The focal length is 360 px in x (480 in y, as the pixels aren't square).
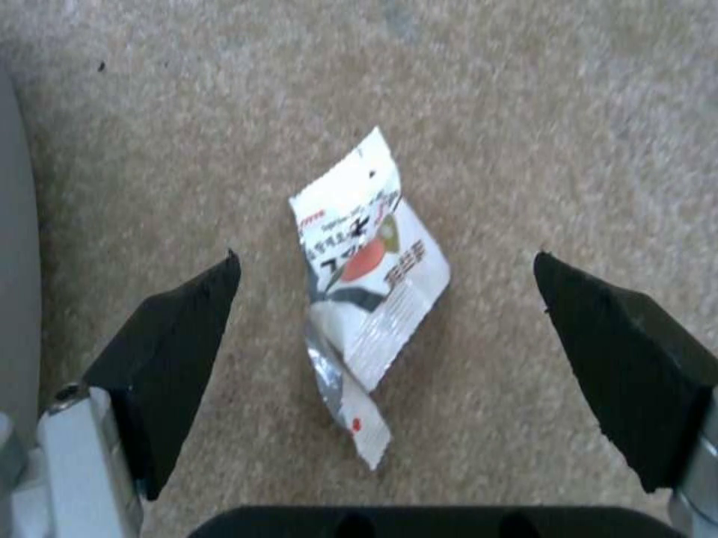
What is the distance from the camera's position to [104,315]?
15.7 cm

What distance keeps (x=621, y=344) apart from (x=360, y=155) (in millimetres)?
111

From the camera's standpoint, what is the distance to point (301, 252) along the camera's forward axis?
6.43 inches

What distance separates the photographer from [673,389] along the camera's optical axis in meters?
0.072

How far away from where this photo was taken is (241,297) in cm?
15.7

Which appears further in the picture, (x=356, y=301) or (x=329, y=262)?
(x=329, y=262)

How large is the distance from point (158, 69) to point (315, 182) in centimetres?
12.1

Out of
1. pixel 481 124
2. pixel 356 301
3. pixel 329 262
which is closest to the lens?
pixel 356 301

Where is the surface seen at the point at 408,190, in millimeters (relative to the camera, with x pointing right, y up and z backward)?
(22, 27, -171)

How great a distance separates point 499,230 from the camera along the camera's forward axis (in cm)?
16.2

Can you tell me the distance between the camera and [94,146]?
190 millimetres

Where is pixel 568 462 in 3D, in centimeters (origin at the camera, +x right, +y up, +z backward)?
(7.7, -5.4, -13.5)

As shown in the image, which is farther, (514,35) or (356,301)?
(514,35)

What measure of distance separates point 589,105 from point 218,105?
0.632 ft

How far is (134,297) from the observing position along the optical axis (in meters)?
0.159

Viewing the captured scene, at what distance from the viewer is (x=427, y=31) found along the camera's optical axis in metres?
0.206

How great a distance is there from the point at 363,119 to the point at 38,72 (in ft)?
0.643

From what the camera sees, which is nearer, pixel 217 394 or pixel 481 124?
pixel 217 394

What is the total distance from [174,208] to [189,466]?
3.54 inches

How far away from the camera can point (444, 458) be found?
13.6 cm

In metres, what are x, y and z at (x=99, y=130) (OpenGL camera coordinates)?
(-0.142, 0.056, -0.194)

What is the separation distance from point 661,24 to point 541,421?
7.15 inches

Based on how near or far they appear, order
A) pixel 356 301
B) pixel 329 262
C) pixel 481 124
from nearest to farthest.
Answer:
pixel 356 301, pixel 329 262, pixel 481 124
